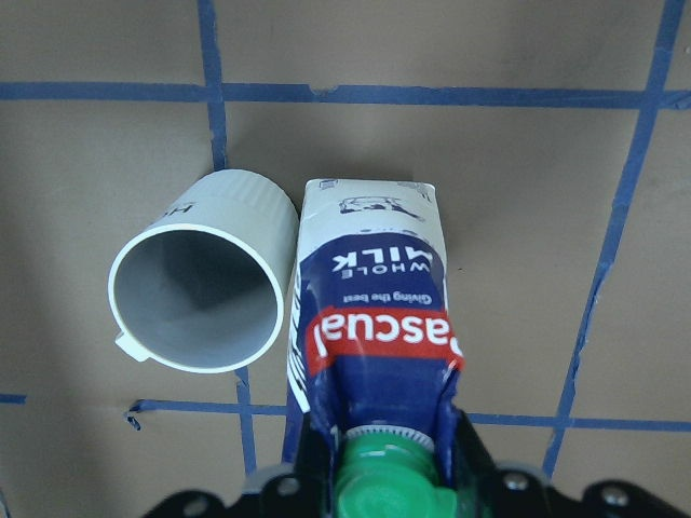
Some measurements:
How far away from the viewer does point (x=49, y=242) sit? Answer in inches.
Approx. 13.2 in
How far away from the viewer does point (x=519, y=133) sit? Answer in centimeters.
Approx. 28.9 cm
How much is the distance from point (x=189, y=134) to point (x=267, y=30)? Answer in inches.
Approx. 3.0 in
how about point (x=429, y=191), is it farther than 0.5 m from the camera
No
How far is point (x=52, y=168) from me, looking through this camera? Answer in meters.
Approx. 0.312 m
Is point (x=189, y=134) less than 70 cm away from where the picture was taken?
Yes
